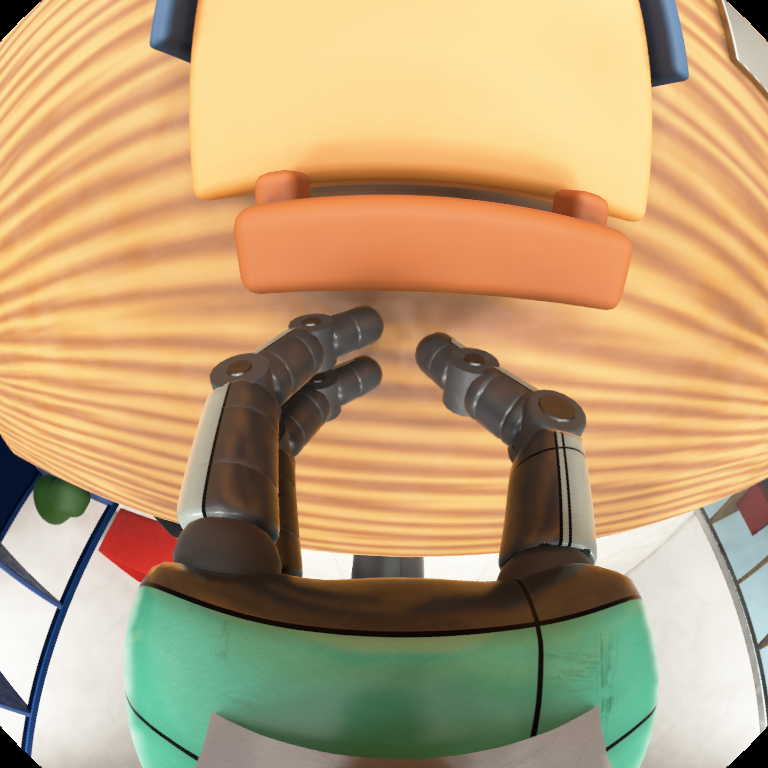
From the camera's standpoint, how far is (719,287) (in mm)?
105

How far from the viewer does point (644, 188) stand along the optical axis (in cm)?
5.6

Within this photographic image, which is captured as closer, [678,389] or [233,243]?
[233,243]

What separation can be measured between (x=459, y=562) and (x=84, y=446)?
93.75 inches

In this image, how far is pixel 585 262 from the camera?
46 millimetres

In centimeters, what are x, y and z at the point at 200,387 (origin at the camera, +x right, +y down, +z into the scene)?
(-11.2, 0.2, 16.6)

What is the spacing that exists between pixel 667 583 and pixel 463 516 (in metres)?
4.23

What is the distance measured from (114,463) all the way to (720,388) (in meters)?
0.57

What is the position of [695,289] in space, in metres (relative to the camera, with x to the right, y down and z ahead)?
(0.183, -0.056, 0.110)

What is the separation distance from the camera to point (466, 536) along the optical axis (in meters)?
0.25

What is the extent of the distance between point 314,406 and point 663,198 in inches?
7.47

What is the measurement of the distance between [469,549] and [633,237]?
0.29 meters

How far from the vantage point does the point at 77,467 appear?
0.26 meters

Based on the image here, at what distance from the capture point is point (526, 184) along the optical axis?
0.06m

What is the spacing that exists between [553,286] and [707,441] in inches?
12.73

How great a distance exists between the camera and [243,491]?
1.84 inches

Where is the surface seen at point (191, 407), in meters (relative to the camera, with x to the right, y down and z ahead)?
(-0.126, 0.015, 0.176)

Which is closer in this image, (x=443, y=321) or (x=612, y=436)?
(x=443, y=321)

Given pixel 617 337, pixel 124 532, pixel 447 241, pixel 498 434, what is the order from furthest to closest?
1. pixel 124 532
2. pixel 617 337
3. pixel 498 434
4. pixel 447 241

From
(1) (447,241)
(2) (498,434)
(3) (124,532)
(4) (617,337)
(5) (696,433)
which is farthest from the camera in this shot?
(3) (124,532)

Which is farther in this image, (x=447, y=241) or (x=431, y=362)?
(x=431, y=362)

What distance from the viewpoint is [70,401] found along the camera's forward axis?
0.19m

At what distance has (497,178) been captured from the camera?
63mm
